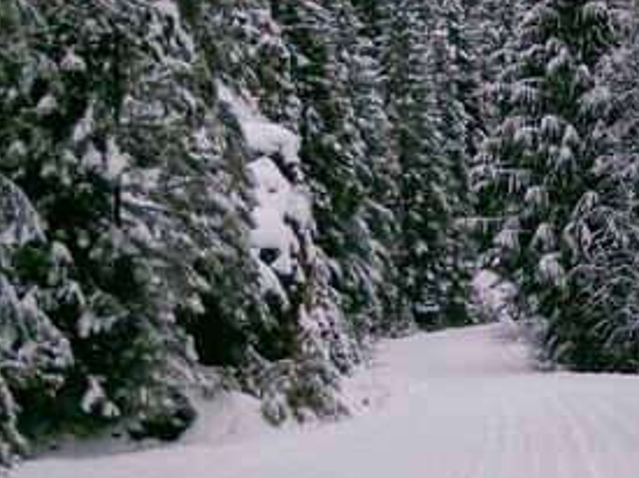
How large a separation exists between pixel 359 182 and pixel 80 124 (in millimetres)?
22893

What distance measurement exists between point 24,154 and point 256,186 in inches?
258

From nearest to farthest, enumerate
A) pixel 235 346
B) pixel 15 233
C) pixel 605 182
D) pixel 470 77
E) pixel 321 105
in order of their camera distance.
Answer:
pixel 15 233 < pixel 235 346 < pixel 605 182 < pixel 321 105 < pixel 470 77

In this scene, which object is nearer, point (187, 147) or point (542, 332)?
point (187, 147)

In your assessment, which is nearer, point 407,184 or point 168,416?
point 168,416

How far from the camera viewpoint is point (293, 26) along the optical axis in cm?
3119

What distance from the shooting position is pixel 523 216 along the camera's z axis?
86.2 feet

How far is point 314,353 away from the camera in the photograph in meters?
17.6

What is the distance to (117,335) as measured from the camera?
41.4 ft

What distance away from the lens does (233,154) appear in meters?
15.2

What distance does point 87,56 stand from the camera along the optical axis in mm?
12162

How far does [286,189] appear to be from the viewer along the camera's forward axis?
19498 millimetres

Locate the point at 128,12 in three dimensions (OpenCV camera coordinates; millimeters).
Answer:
(-1744, -2101, 8082)

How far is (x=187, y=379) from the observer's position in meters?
13.9

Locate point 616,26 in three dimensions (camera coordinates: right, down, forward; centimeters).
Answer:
(913, -652, 2520)

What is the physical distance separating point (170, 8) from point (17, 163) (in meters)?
2.89

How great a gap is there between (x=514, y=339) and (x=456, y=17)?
29022 millimetres

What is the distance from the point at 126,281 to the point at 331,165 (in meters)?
19.6

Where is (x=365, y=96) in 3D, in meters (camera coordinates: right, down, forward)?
(2.19, -6.69, 39.97)

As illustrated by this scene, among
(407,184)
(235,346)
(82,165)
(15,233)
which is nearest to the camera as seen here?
(15,233)

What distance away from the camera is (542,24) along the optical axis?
2584 cm

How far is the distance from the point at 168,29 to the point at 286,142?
458 inches

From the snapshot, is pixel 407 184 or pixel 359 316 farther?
pixel 407 184
